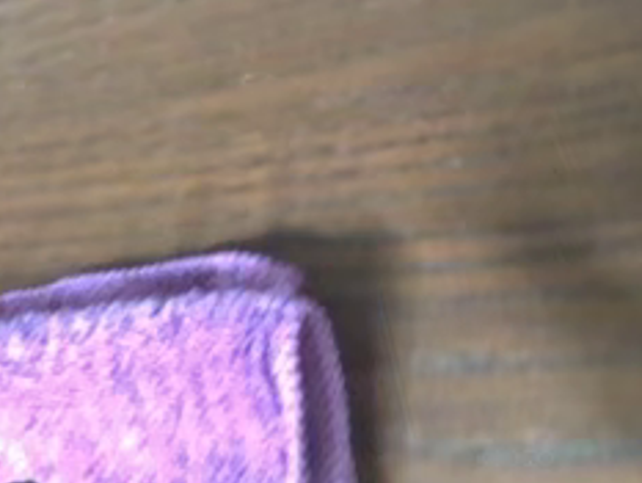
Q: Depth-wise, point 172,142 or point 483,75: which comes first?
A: point 483,75
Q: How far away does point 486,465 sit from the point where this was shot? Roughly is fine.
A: approx. 6in
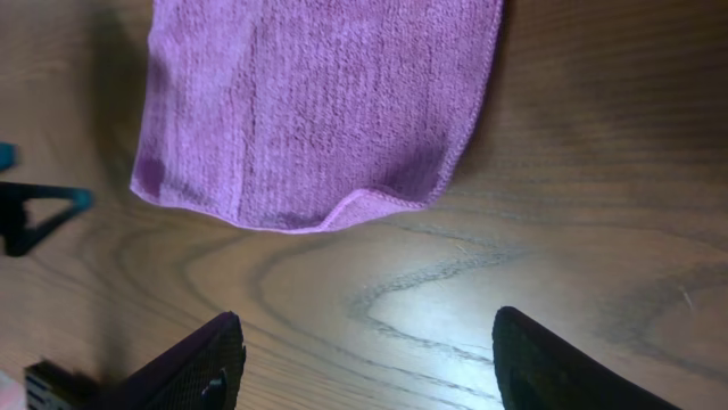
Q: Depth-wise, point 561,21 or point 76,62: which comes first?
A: point 561,21
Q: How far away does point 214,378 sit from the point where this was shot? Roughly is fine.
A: approx. 3in
